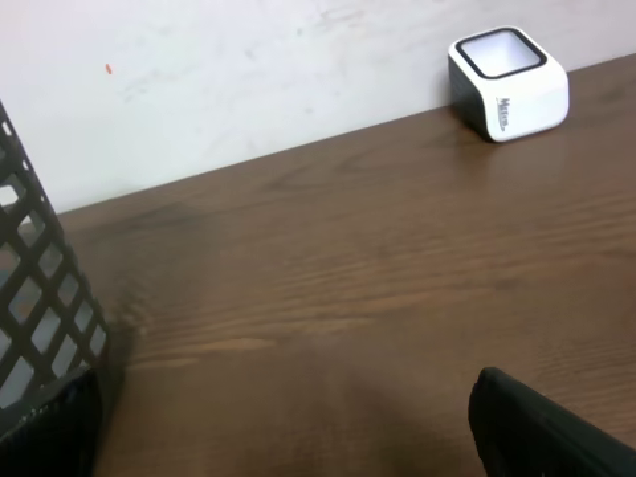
[request] I need to know: is pixel 7,88 nearer the camera than pixel 302,265 is? Answer in JSON.
[reply] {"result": false}
[request] Out of pixel 89,355 and pixel 501,418, which one is the farther away? Answer in JSON.
[reply] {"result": "pixel 89,355"}
[request] Depth estimate for pixel 449,90, please. (in cm) Answer in JSON.
[reply] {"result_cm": 57.3}
[request] how far is it pixel 449,90 to pixel 7,88
(in cm) Answer in JSON.
[reply] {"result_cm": 56.7}
[request] How far is pixel 619,88 from me, looking through this camera (cm)? Answer in JSON.
[reply] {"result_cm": 50.8}
[request] Depth reading at pixel 631,66 (cm)? Answer in JSON.
[reply] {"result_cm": 54.6}
[request] What is the Euclidean distance between pixel 302,265 and pixel 631,66 (cm)? Answer in JSON.
[reply] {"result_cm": 48.5}
